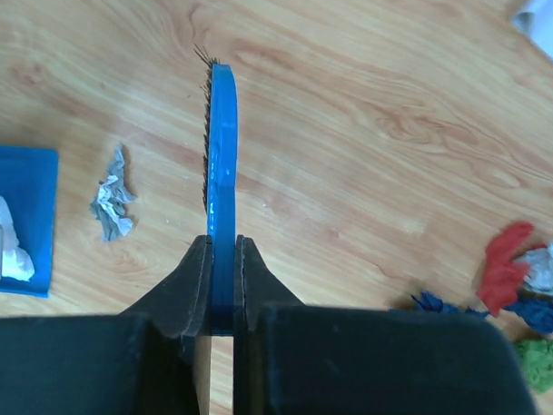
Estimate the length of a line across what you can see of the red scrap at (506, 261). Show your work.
Real span ~ 8.0 cm
Edge pixels: (495, 316), (515, 221)
Span in pixels = sqrt((515 - 495)**2 + (316 - 221)**2) = 97 px
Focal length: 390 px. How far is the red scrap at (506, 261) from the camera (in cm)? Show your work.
Depth = focal length * real span / span in pixels = 390 * 8.0 / 97 = 32.2 cm
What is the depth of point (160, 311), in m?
0.078
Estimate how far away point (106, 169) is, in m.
0.323
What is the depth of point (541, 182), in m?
0.314
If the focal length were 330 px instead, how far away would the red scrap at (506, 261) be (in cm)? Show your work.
Depth = focal length * real span / span in pixels = 330 * 8.0 / 97 = 27.2 cm
